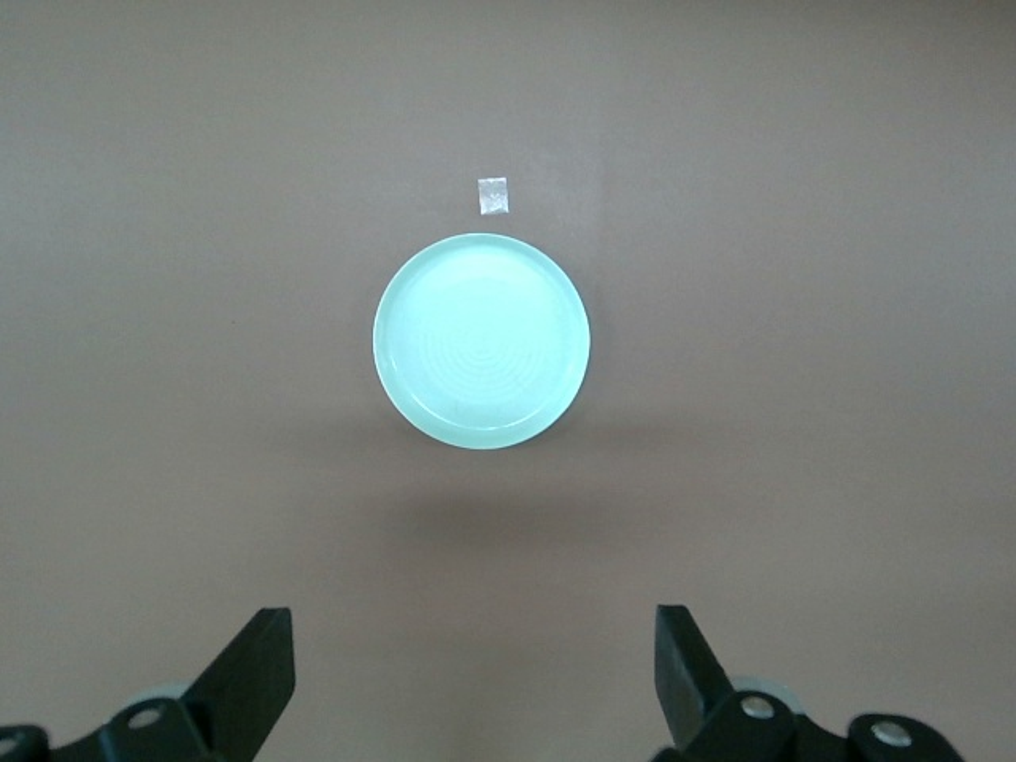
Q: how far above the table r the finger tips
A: The tips are 386mm up.
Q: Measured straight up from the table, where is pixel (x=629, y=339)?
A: Its height is 0mm.
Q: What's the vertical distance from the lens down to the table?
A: The camera is at 538mm.
